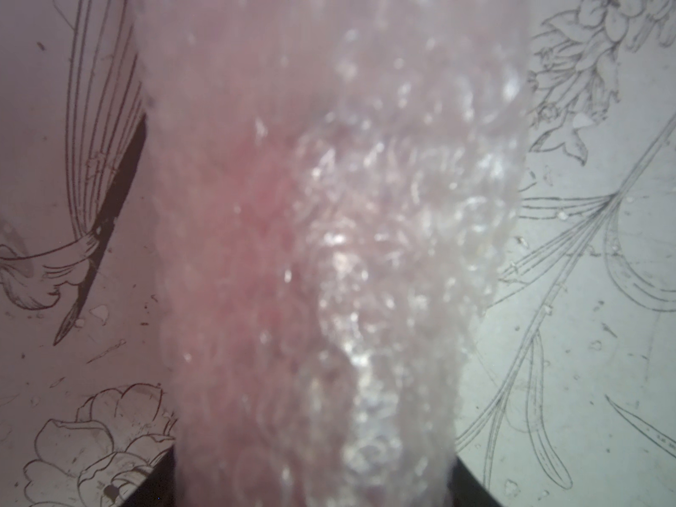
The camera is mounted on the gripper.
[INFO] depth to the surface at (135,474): 11.5 cm
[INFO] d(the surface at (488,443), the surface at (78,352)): 16.9 cm
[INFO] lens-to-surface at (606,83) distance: 10.6 cm
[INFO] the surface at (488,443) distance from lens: 12.3 cm
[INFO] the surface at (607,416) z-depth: 12.5 cm
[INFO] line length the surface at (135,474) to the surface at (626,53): 23.8 cm
